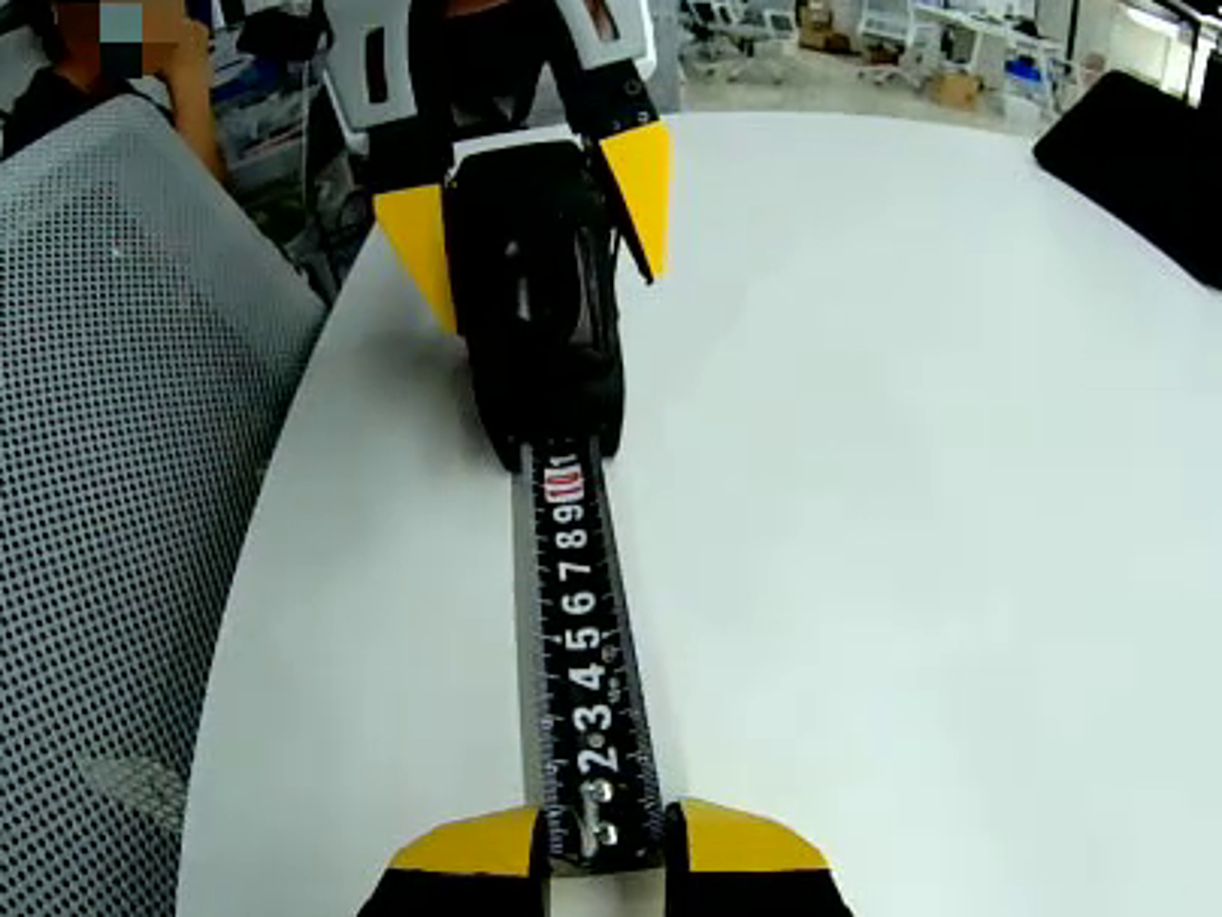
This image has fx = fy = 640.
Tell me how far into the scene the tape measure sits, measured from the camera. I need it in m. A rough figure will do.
0.12 meters

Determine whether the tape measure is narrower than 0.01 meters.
no

